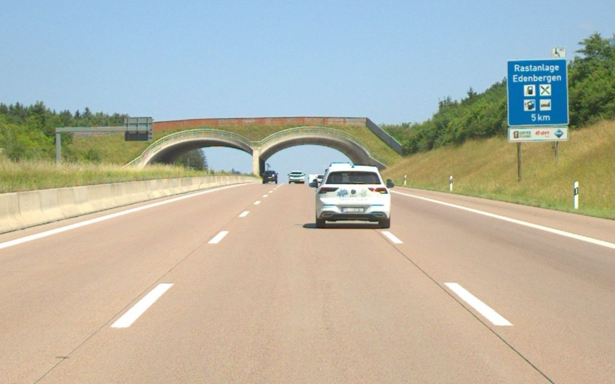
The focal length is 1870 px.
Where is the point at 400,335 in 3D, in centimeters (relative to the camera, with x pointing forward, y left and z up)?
(1621, -80, -123)

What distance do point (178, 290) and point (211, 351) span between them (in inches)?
265

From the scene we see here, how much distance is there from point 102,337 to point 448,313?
4.00 meters

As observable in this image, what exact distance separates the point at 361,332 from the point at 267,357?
229 cm

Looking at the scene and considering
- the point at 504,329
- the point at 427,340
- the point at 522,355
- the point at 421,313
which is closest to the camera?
the point at 522,355

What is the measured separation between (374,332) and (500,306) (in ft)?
10.8

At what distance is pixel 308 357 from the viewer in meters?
14.3

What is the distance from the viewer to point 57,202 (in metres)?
46.2

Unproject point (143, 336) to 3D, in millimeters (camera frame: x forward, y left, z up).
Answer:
(15871, 1392, -1219)

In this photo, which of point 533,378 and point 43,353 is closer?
point 533,378

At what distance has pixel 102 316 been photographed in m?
17.9

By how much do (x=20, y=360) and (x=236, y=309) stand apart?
201 inches

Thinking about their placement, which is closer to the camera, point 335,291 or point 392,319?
point 392,319

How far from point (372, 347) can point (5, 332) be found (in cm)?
334

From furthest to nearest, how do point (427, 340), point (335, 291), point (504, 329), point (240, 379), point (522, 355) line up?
1. point (335, 291)
2. point (504, 329)
3. point (427, 340)
4. point (522, 355)
5. point (240, 379)

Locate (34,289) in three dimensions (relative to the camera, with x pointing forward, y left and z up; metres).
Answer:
(21.49, 3.13, -1.12)

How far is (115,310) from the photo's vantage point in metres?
18.7

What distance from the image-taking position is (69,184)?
49913 millimetres

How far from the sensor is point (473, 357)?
14.4 m

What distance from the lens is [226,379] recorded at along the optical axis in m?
12.8

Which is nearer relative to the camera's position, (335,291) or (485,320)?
(485,320)

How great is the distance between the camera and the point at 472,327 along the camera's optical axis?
1702 cm

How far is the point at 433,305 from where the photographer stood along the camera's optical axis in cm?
1950
